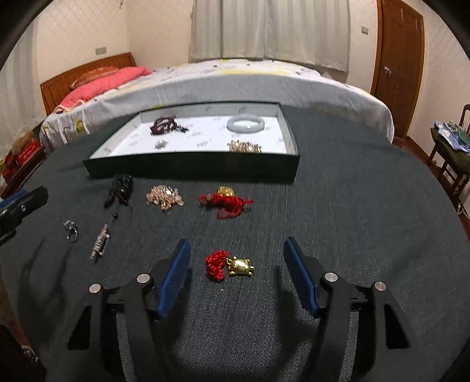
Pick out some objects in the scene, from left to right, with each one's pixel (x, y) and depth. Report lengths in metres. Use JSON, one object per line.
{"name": "shallow jewelry box", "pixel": [129, 147], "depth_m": 0.289}
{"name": "red cord bracelet", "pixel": [215, 262], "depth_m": 0.129}
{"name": "red cord bracelet", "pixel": [228, 206], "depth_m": 0.175}
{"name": "gold turtle charm", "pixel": [236, 266], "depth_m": 0.131}
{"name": "silver ring", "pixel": [258, 125], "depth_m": 0.294}
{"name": "bed", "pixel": [286, 83], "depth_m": 0.445}

